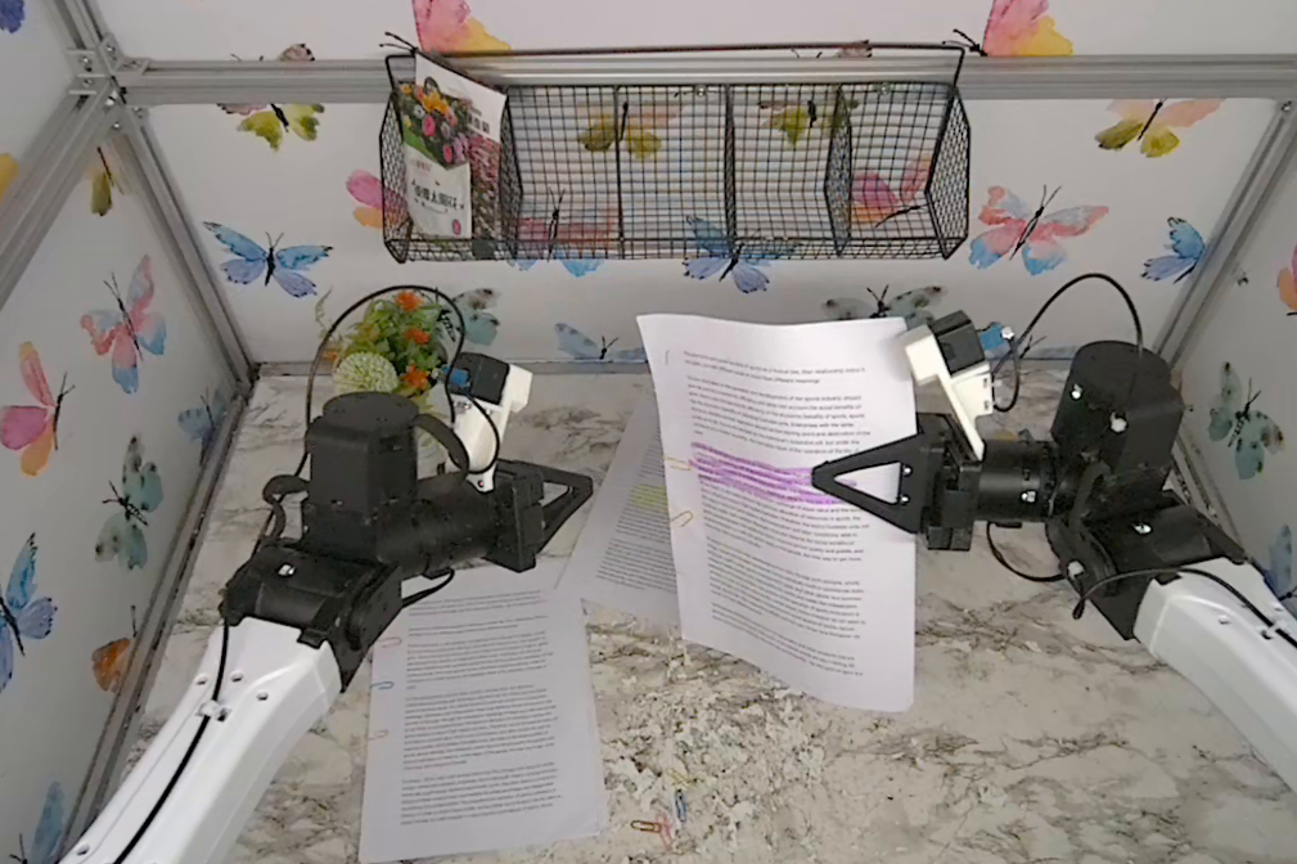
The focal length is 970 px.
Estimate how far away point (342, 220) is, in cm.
110.2
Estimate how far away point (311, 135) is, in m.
1.02
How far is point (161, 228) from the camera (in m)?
1.07
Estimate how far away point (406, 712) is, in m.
0.94
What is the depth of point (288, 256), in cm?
114.3
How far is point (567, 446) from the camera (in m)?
1.15
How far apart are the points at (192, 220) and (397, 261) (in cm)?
30.9
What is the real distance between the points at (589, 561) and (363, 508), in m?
0.49
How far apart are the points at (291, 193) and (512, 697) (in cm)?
60.1
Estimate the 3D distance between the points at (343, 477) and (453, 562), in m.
0.12
